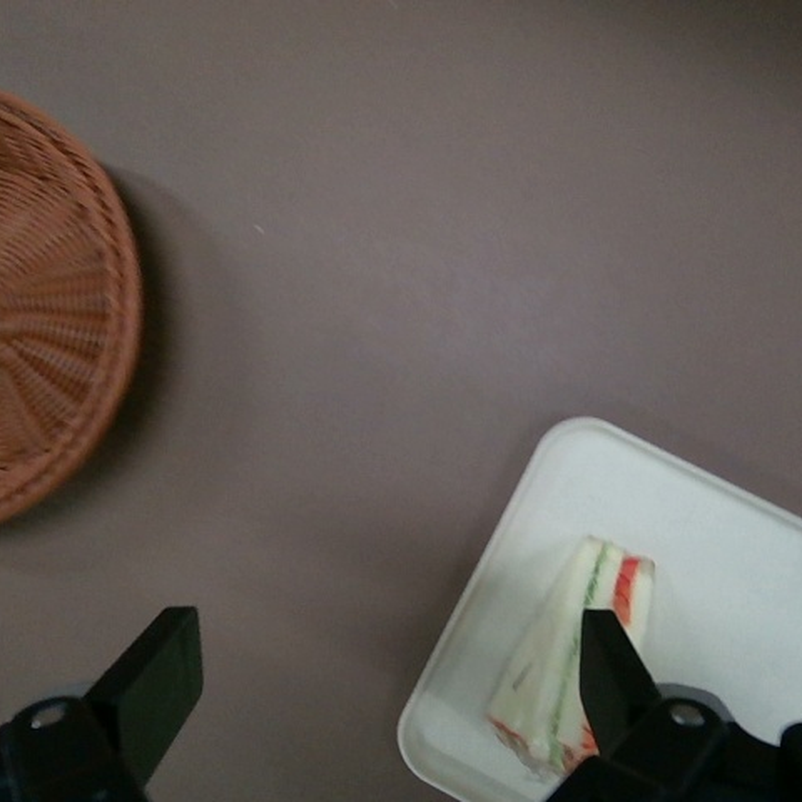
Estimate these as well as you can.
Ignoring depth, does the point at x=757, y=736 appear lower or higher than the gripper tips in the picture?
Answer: lower
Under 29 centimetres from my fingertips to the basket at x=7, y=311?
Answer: no
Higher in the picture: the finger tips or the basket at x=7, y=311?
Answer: the basket at x=7, y=311
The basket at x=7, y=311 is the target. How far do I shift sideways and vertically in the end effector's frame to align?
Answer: 29.1 centimetres to the left, 7.2 centimetres up
